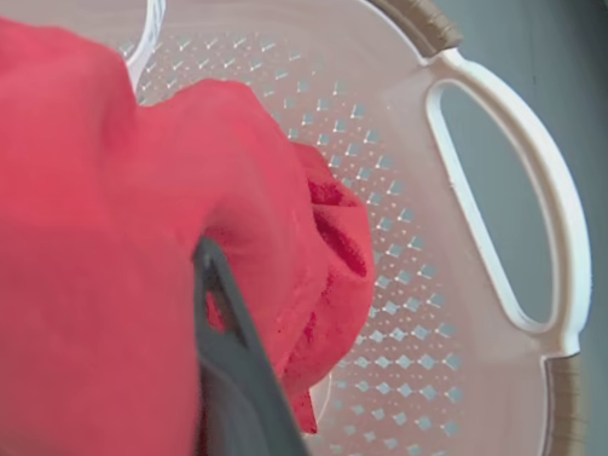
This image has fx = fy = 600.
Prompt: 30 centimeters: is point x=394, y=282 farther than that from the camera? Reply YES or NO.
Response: NO

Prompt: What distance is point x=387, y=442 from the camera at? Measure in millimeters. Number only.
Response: 248

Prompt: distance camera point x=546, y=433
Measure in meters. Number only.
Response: 0.205

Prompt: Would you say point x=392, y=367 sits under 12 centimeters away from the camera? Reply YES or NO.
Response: NO

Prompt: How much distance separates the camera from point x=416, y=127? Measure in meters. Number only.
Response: 0.229

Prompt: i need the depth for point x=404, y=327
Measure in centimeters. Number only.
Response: 25.6

